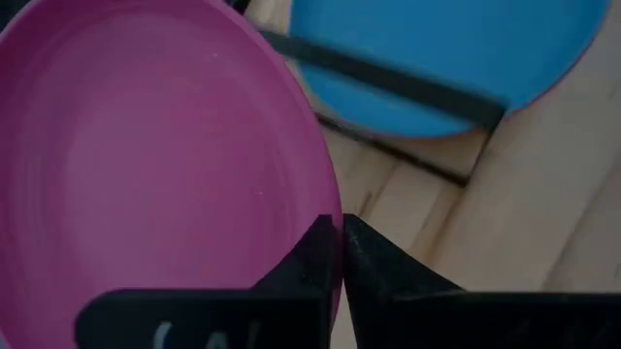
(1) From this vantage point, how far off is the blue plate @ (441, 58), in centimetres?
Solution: I'd say 23.5 centimetres.
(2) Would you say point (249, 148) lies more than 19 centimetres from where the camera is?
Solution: No
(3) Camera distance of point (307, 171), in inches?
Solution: Roughly 4.6 inches from the viewpoint.
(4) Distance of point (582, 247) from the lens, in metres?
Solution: Point (582, 247) sits about 0.231 metres away.
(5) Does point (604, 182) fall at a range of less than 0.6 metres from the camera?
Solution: Yes
